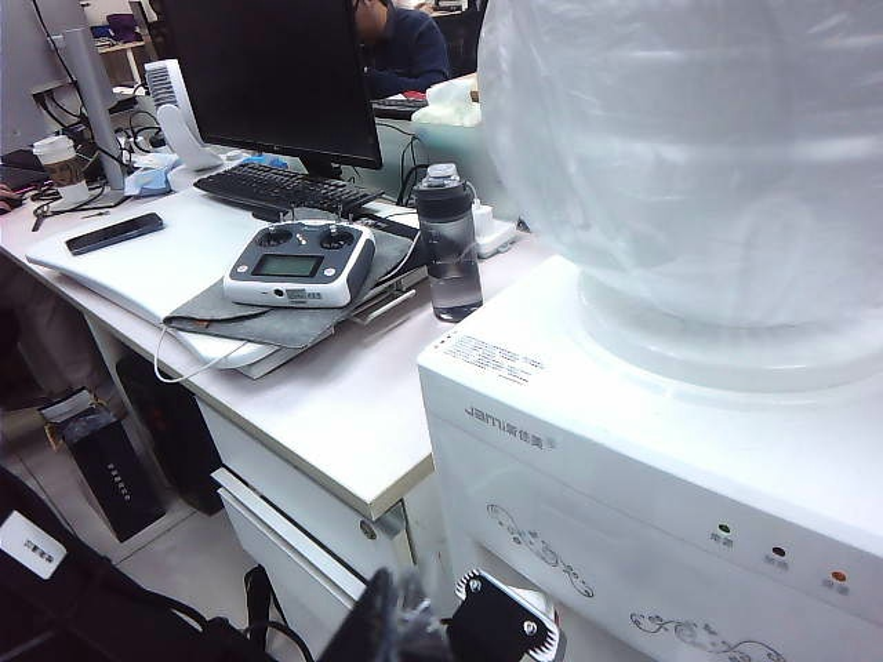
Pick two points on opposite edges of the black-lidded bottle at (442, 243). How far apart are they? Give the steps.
True size ≈ 6.2 cm
Endpoints: (425, 246), (473, 238)
Apparent size = √((473 - 425)² + (246 - 238)²) = 49 px
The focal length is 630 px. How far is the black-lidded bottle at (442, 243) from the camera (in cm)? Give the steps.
Distance = focal length × true size / apparent size = 630 × 6.2 / 49 = 79.7 cm
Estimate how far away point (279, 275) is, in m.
0.785
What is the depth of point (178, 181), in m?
1.496
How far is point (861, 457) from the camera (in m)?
0.290
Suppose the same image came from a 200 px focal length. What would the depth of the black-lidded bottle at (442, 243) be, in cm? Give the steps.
Distance = focal length × true size / apparent size = 200 × 6.2 / 49 = 25.3 cm
